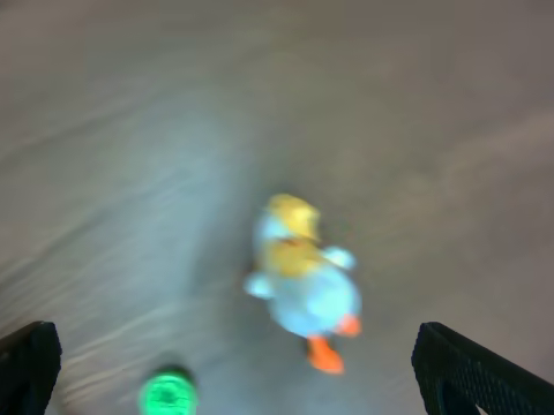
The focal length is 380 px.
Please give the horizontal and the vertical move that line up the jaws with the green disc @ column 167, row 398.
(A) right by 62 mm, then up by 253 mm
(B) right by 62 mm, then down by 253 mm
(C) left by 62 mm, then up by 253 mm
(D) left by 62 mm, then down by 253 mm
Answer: (D)
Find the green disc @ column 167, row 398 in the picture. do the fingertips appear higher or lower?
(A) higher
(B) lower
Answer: (A)
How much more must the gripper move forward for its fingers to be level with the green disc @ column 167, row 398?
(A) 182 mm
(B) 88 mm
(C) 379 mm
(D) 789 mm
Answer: (A)
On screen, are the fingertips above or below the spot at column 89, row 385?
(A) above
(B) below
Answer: (A)
